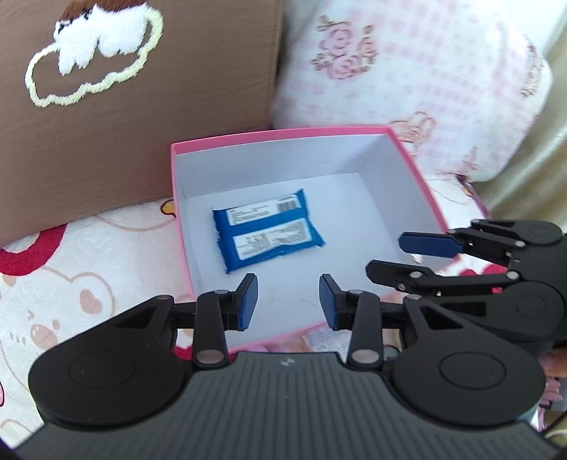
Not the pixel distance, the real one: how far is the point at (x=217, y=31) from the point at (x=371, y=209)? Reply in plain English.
roughly 322 mm
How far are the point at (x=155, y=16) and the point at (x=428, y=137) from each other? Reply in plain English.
They're about 410 mm apart.
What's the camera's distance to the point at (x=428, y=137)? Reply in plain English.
About 373 mm.
